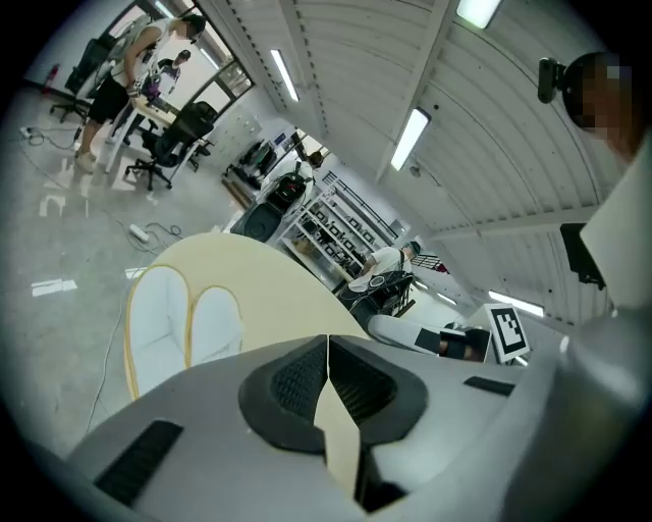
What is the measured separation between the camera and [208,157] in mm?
2930

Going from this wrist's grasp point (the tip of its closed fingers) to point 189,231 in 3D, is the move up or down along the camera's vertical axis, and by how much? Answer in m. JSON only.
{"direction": "up", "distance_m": 0.375}

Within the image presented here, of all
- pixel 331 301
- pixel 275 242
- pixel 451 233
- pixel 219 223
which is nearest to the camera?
pixel 331 301

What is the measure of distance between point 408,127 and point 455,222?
2093 millimetres

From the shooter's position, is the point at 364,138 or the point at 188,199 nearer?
the point at 188,199

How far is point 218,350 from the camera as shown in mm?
231

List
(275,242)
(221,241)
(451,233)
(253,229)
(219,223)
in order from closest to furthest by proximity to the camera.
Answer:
(221,241), (253,229), (219,223), (451,233), (275,242)

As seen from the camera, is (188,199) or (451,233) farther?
(451,233)

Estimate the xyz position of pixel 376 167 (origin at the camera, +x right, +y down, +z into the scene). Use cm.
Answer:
(118.1, -227.1, 335.5)

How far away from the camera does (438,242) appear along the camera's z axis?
11.420 ft

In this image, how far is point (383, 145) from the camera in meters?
2.466

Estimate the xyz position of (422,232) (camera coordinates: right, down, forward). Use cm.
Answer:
(238.9, -69.6, 353.4)

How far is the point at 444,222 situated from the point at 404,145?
79.34 inches

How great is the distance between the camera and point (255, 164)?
4.506 m

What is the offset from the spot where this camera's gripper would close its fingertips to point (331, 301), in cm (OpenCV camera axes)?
(1.2, 18.9, 78.3)

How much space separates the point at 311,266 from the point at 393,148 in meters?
2.925

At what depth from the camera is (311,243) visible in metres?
3.595

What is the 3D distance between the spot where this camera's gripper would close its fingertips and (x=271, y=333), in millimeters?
332

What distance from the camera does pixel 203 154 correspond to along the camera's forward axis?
2.438m

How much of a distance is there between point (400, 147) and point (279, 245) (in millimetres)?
3028

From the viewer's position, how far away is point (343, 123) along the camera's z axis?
2.727m

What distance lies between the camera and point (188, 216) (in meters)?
1.521

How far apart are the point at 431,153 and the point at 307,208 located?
261.2 centimetres

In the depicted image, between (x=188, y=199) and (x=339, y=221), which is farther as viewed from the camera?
(x=339, y=221)

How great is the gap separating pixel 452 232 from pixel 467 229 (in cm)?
41.7

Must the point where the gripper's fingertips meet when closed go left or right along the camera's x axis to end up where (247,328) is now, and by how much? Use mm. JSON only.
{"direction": "left", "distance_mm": 198}

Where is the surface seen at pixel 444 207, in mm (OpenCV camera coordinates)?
(2233, -1015, 2461)
